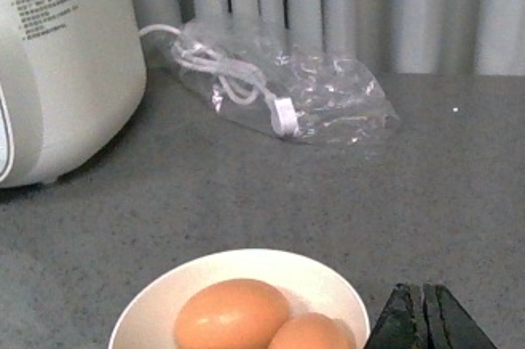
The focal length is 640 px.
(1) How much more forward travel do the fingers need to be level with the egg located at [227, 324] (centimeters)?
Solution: 15.1 cm.
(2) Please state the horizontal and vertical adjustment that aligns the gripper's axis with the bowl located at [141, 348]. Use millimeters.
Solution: Left by 110 mm, then down by 160 mm.
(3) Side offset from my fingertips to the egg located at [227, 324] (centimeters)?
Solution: Left by 7.0 cm.
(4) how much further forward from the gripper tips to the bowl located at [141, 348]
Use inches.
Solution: 5.6 in.
